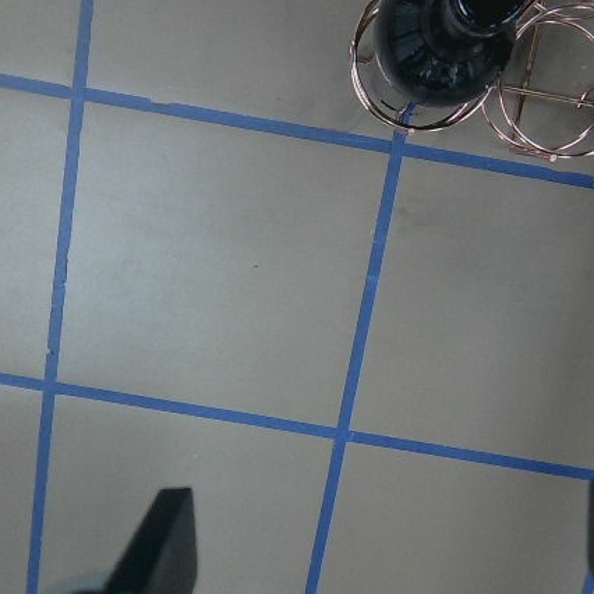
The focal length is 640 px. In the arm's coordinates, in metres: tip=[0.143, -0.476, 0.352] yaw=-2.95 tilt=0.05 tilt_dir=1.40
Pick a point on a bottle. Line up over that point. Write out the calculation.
Bottle: pixel (424, 63)
Going straight down, the gripper lands at: (363, 270)
Offset right in the picture ≈ 0.028 m
Offset up in the picture ≈ 0.130 m
Picture right, in the arm's axes = (cos(yaw), sin(yaw)) = (cos(-2.95), sin(-2.95)) = (-0.982, -0.190)
Picture up, in the arm's axes = (-sin(yaw), cos(yaw)) = (0.190, -0.982)
Move = offset right × picture right + offset up × picture up = 0.028 × (-0.982, -0.190) + 0.130 × (0.190, -0.982) = (-0.003, -0.133) m
New position = tip + move = (0.143, -0.476) + (-0.003, -0.133) = (0.140, -0.609) m
Length of the move = √((-0.003)² + (-0.133)²) = 0.133 m
Already lined up (within 0.02 m)? 0.133 ≥ 0.02, so no
